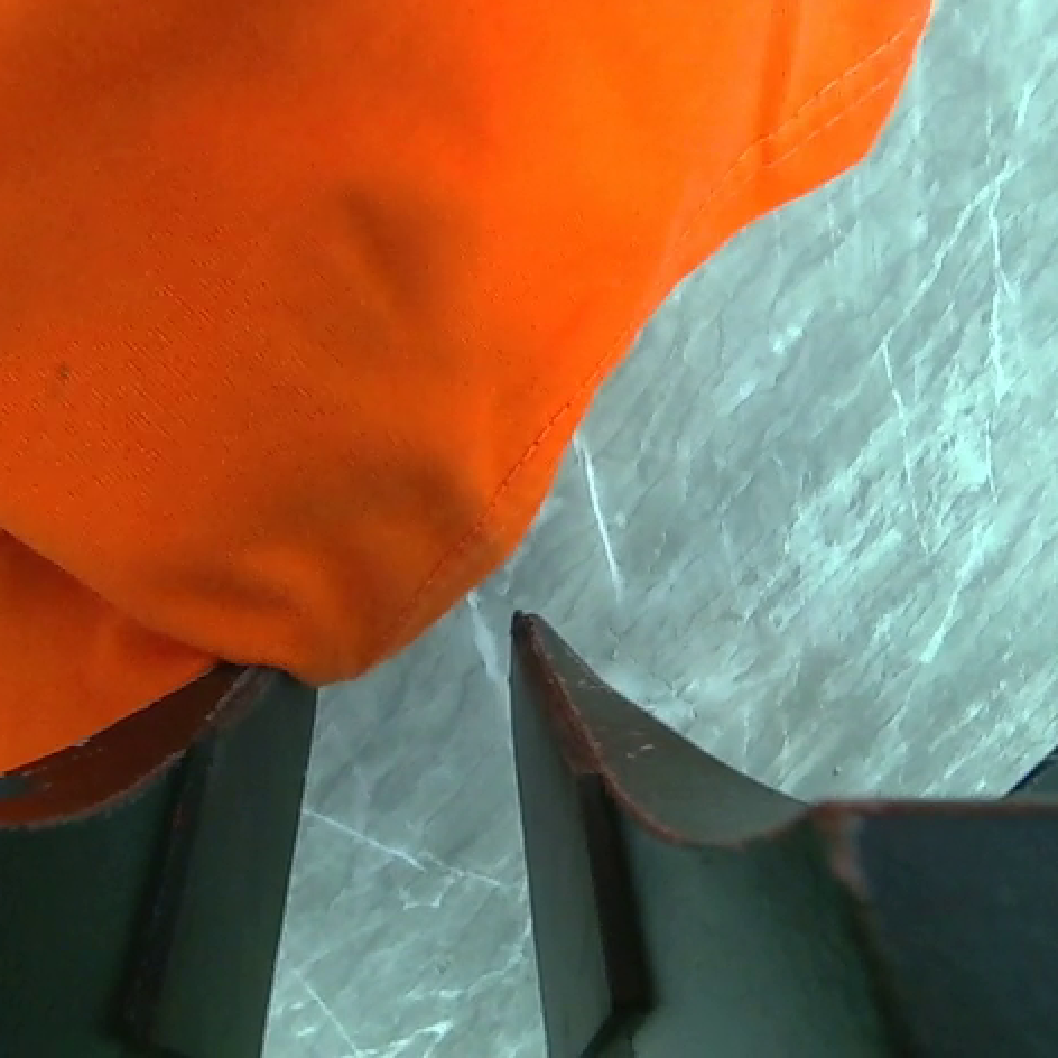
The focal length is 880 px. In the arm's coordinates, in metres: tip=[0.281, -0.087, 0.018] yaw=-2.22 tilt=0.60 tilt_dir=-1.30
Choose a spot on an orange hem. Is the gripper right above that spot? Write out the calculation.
Orange hem: pixel (252, 431)
Going straight down, the gripper lands at: (412, 629)
Gap right in the picture ≈ -0.026 m
Gap up in the picture ≈ 0.041 m
Picture right, in the arm's axes = (cos(yaw), sin(yaw)) = (cos(-2.22), sin(-2.22)) = (-0.605, -0.797)
Picture up, in the arm's axes = (-sin(yaw), cos(yaw)) = (0.797, -0.605)
Move = gap right × picture right + gap up × picture up = -0.026 × (-0.605, -0.797) + 0.041 × (0.797, -0.605) = (0.048, -0.004) m
New position = tip + move = (0.281, -0.087) + (0.048, -0.004) = (0.329, -0.091) m
Length of the move = √(0.048² + (-0.004)²) = 0.048 m
Lined up (within 0.02 m)? 0.048 ≥ 0.02, so no
